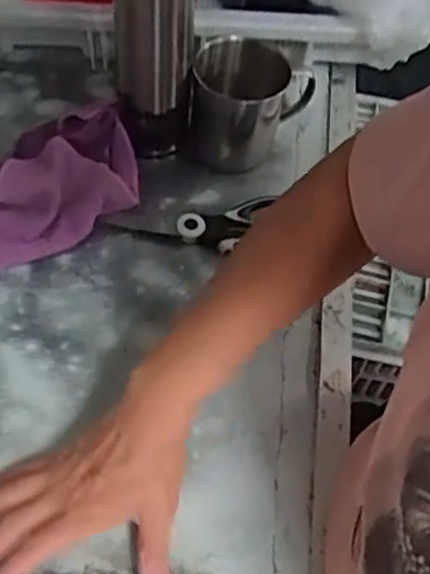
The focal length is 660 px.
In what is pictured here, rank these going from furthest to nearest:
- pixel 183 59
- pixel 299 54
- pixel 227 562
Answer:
pixel 299 54
pixel 183 59
pixel 227 562

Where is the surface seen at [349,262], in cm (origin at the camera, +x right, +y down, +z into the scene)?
(8.7, -1.4, 44.3)

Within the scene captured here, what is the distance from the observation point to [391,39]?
25.04 inches

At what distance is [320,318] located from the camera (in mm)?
538

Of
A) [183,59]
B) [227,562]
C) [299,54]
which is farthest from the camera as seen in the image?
[299,54]

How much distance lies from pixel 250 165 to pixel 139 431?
31.8cm

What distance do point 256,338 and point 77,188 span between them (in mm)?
233

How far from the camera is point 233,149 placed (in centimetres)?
62.6

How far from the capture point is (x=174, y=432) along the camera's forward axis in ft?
1.351

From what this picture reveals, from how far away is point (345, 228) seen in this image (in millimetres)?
435

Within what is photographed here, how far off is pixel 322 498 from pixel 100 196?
0.313 meters

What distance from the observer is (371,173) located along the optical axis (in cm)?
39.8

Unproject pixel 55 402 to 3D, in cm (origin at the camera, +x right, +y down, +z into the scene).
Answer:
(-12.0, 8.6, 48.5)

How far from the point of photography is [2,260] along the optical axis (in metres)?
0.549

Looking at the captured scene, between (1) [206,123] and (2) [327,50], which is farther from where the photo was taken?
(2) [327,50]

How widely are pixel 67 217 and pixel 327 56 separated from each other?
1.022 feet

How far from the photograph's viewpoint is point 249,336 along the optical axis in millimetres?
432

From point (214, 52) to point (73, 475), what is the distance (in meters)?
0.393

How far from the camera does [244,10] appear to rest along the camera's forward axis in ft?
2.154

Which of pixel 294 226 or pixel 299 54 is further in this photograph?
pixel 299 54

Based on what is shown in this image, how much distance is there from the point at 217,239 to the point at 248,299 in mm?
150

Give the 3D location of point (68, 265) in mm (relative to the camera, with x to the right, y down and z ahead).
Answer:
(-124, -17, 561)

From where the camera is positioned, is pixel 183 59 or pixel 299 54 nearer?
pixel 183 59
